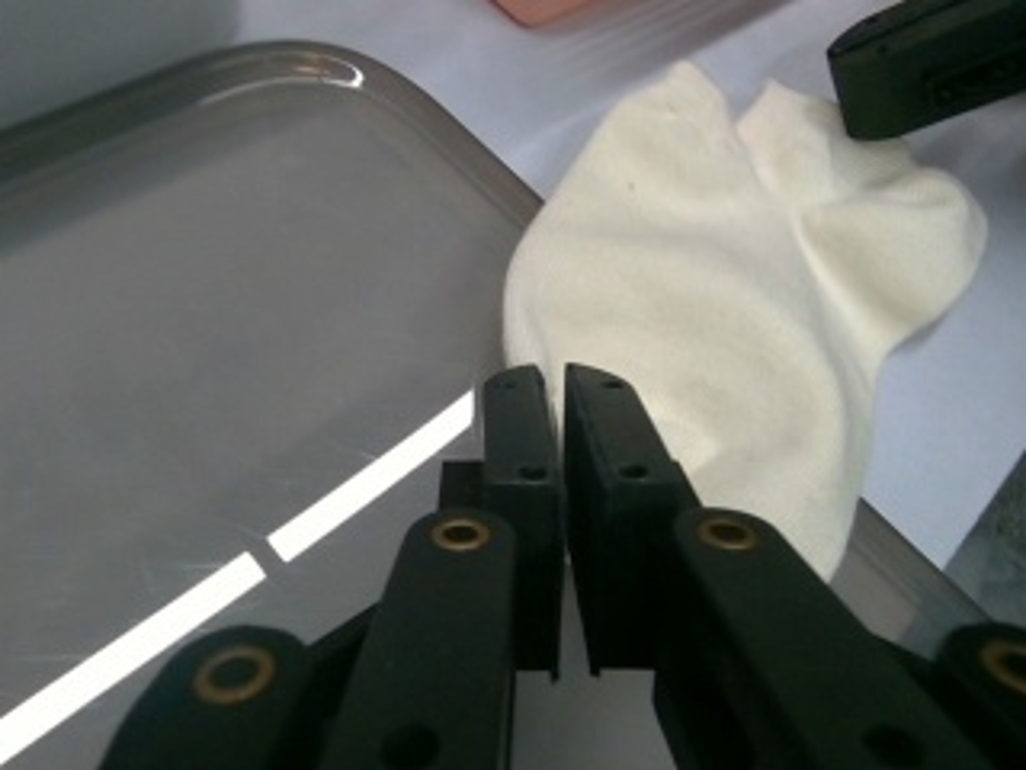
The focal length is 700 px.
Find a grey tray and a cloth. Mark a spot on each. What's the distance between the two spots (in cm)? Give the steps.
Grey tray: pixel (149, 309), depth ≈ 12.4 cm
Cloth: pixel (745, 251), depth ≈ 13.3 cm
Gap across the image ≈ 11.1 cm
Depth gap = 13.3 - 12.4 = 0.9 cm
Total distance = √(gap across the image² + depth gap²) = √(11.1² + 0.9²) = 11.1 cm
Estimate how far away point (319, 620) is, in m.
0.10
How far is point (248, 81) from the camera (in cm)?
15.4
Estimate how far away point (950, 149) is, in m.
0.19
